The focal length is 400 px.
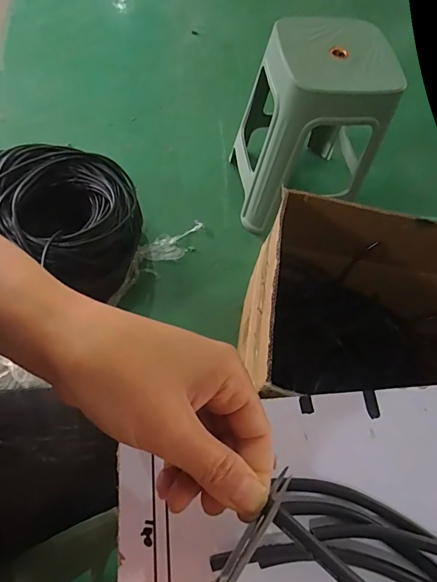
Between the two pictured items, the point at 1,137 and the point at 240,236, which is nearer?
the point at 240,236

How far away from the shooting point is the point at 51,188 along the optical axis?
104.0 centimetres

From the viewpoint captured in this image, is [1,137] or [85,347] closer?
[85,347]

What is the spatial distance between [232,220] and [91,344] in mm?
1090

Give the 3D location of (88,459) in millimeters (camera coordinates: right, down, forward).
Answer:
(-133, 172, 408)

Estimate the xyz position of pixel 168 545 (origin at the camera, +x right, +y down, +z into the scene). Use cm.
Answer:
(-3.1, 15.8, 24.9)

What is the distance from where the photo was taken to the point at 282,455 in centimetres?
27.8

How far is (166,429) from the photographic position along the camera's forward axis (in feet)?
0.54

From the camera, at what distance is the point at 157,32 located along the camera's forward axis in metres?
1.53

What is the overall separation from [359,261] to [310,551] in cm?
70.5

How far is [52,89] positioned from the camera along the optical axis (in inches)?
55.09

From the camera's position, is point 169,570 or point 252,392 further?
point 169,570

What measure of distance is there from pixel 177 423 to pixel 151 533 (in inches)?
5.15

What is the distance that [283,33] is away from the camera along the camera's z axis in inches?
34.94

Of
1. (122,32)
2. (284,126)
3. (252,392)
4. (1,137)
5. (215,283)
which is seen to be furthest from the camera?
(122,32)

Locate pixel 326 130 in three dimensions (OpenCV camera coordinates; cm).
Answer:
(33.8, -50.2, 125.0)

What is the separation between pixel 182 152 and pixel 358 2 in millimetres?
983

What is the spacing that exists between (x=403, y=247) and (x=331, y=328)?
0.715ft

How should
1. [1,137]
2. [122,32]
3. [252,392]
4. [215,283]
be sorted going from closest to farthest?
[252,392], [215,283], [1,137], [122,32]

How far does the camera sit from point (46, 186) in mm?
1034

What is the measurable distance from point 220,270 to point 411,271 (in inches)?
21.06

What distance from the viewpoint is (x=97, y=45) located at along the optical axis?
1.50 m

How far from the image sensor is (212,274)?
118.5 centimetres
